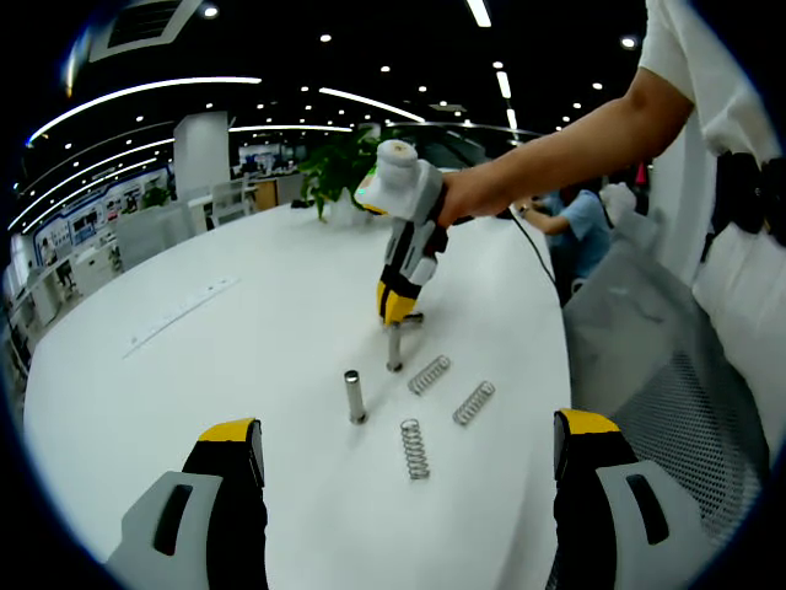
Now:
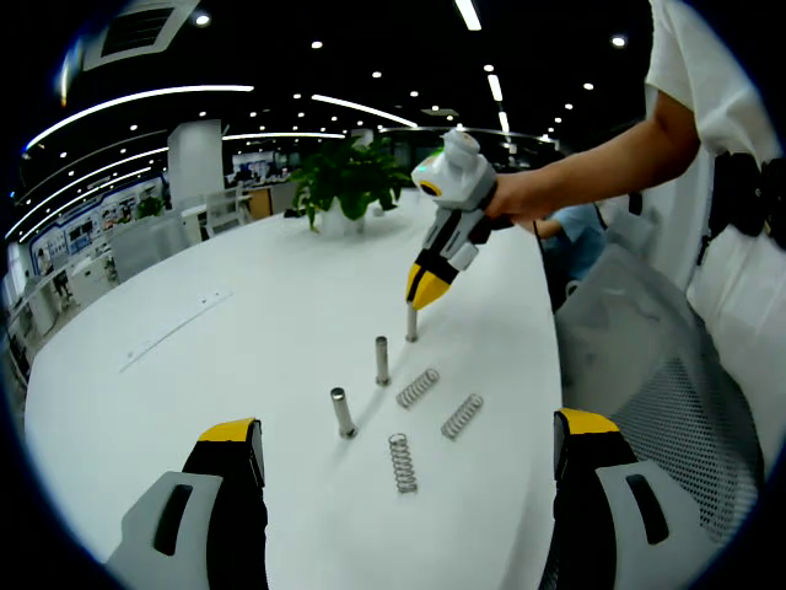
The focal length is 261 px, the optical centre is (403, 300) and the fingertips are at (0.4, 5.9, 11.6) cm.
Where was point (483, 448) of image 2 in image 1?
[494, 435]
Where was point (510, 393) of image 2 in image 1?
[520, 383]
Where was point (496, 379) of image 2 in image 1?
[507, 368]
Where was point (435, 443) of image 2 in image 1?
[447, 429]
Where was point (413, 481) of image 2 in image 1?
[425, 467]
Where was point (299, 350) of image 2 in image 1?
[307, 337]
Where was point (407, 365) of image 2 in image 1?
[419, 351]
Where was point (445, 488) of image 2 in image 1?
[455, 476]
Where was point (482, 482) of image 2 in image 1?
[493, 470]
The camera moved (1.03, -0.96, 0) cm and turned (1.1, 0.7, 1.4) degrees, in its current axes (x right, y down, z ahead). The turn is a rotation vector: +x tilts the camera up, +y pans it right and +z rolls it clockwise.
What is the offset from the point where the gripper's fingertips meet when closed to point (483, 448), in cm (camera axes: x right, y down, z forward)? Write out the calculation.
In image 1: (494, 435)
Lens distortion: too large to triangulate
Estimated depth ~ 20.1 cm
Right of the camera ~ 7.2 cm
Down from the camera ~ 13.4 cm
Offset = (right, down, depth) - fingertips = (7.2, 13.4, 20.1) - (0.4, 5.9, 11.6) = (6.8, 7.5, 8.5) cm
Between the fingers? no
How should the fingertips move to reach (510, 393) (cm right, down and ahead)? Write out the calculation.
In image 1: (520, 383)
Lens distortion: too large to triangulate
Estimated depth ~ 25.6 cm
Right of the camera ~ 11.7 cm
Down from the camera ~ 10.3 cm
Offset = (right, down, depth) - fingertips = (11.7, 10.3, 25.6) - (0.4, 5.9, 11.6) = (11.3, 4.4, 14.0) cm
Between the fingers? no
